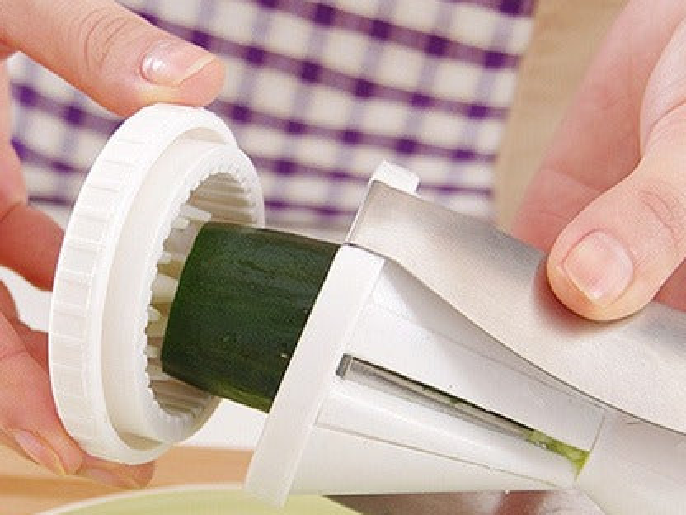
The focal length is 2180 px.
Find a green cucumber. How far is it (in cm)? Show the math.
Position in the image: (243, 309)
Opposite edges: (202, 388), (282, 233)
Size in pixels = √((282 - 202)² + (388 - 233)²) = 174 px
True size ≈ 3.5 cm
Depth = focal length × true size / size in pixels = 2180 × 3.5 / 174 = 43.9 cm
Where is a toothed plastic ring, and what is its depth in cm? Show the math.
Position in the image: (139, 278)
Opposite edges: (96, 453), (178, 106)
Size in pixels = √((178 - 96)² + (453 - 106)²) = 357 px
True size ≈ 6.9 cm
Depth = focal length × true size / size in pixels = 2180 × 6.9 / 357 = 42.1 cm
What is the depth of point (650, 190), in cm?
45.0
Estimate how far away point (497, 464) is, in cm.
44.2
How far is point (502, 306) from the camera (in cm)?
42.0
